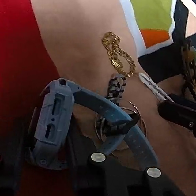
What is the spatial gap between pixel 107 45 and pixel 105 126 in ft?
0.261

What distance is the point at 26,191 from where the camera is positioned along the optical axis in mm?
99

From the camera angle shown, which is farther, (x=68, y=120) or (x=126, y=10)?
(x=126, y=10)

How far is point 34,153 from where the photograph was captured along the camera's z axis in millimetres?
95

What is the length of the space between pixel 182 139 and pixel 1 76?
0.189 metres

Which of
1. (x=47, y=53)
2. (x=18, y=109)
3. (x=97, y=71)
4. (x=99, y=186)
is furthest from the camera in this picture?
(x=97, y=71)

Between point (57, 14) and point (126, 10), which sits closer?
point (57, 14)

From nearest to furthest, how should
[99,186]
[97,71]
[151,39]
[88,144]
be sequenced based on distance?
[99,186]
[88,144]
[97,71]
[151,39]

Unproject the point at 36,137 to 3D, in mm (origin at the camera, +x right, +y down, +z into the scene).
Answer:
(-30, 21, 91)

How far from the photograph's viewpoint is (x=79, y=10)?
6.40 inches

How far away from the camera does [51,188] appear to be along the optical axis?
10.7 cm

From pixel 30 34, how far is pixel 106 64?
0.078m

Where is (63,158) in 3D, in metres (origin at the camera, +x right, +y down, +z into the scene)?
(-0.018, 0.035, 0.103)

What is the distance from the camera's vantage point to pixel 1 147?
0.082m

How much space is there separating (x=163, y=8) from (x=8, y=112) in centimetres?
21.5

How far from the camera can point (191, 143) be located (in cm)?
20.0

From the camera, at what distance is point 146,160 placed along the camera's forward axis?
0.138 meters

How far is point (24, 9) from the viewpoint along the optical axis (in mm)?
130

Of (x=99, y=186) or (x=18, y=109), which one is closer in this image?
(x=99, y=186)

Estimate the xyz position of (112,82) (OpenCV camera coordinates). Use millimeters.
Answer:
(14, -14, 173)

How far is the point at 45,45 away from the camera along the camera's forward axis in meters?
0.143

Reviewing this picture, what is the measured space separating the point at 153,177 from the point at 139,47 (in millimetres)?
154

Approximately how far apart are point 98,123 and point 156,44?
0.119 meters
